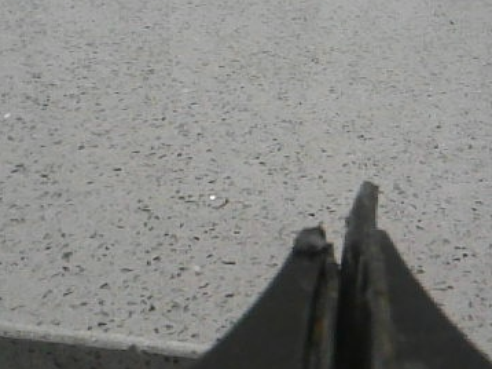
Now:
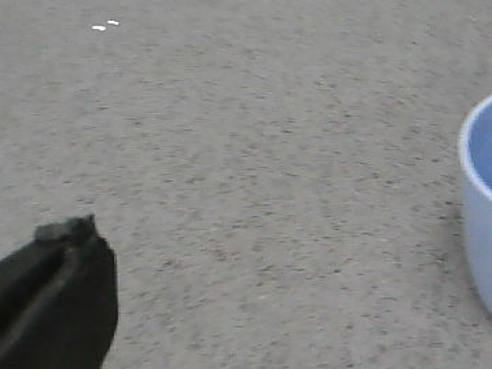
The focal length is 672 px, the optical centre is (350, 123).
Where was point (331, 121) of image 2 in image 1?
[436, 20]
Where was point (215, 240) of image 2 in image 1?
[310, 50]
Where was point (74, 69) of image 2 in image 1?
out of view
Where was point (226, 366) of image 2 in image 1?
[306, 117]
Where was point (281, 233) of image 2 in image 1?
[376, 62]
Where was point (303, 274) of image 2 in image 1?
[394, 88]
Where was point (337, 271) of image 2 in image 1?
[429, 95]
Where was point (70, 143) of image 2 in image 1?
out of view
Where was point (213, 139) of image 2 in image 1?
[320, 2]
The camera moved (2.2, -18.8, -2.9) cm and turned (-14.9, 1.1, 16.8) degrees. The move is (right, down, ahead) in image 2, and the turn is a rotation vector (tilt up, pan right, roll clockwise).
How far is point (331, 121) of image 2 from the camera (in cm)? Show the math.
In image 1: (436, 20)
Lens distortion: small
With the camera's turn undone = (436, 20) rotated by (14.9, -1.1, -16.8) degrees = (367, -189)
Disparity in y = -189 - 121 = -310 px
Pixels from centre = -189 - 123 = -312 px
Depth = (focal length × move down - pixels from centre × move ahead) / disparity = (672 × (-18.8) - (-312) × (-2.9)) / (-310) = (-12633.6 - 904.8) / (-310) = -13538.4 / (-310) = 43.7 cm
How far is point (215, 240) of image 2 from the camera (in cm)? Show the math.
In image 1: (310, 50)
Lens distortion: small
With the camera's turn undone = (310, 50) rotated by (14.9, -1.1, -16.8) degrees = (247, -116)
Disparity in y = -116 - 240 = -356 px
Pixels from centre = -116 - 123 = -239 px
Depth = (focal length × move down - pixels from centre × move ahead) / disparity = (672 × (-18.8) - (-239) × (-2.9)) / (-356) = (-12633.6 - 693.1) / (-356) = -13326.7 / (-356) = 37.4 cm
